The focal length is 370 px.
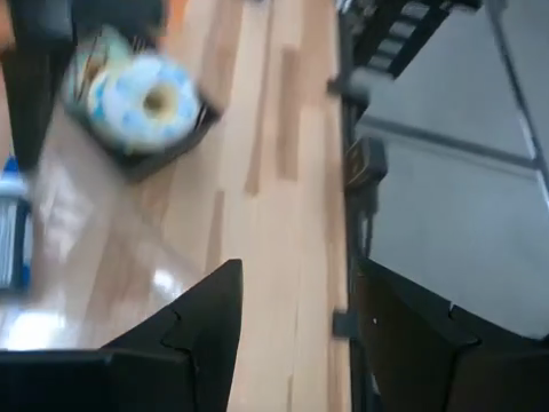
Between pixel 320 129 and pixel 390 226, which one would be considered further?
pixel 390 226

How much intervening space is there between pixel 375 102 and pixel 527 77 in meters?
1.147

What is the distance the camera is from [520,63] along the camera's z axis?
220.8 centimetres

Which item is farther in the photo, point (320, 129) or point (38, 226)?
point (320, 129)

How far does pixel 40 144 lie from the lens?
7.28 inches

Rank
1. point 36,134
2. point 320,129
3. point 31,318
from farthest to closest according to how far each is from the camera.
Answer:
point 320,129
point 31,318
point 36,134

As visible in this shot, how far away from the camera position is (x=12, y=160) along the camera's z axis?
0.309m

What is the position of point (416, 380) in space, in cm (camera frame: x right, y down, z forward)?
(2.7, 3.3, 7.0)

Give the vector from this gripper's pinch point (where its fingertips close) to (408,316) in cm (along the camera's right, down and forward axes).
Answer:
(1.8, 0.1, -3.7)

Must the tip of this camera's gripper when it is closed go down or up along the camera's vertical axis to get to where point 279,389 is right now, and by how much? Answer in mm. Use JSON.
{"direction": "down", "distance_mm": 138}

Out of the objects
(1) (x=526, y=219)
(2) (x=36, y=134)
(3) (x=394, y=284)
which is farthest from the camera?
(1) (x=526, y=219)

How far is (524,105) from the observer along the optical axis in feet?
6.619

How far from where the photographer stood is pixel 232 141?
41.7 cm

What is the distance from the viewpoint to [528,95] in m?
2.073

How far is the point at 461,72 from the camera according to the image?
199.6cm

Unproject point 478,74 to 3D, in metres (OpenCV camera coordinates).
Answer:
(1.116, -0.716, 2.034)

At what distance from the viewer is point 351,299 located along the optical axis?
37.1 centimetres

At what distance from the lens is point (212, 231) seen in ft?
1.191

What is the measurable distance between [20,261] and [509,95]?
2375mm

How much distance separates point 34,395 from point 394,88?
1927mm

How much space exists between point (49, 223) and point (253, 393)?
0.231m

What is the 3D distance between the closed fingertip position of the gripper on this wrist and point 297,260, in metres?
0.268

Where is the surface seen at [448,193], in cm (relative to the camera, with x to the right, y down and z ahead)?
(73.4, -5.0, 156.6)

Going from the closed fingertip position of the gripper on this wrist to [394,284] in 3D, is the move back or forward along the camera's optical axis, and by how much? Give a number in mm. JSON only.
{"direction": "back", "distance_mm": 24}

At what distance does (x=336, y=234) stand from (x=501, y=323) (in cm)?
127.7

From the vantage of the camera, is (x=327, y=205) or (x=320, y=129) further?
(x=320, y=129)

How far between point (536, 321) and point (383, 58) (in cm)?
123.3
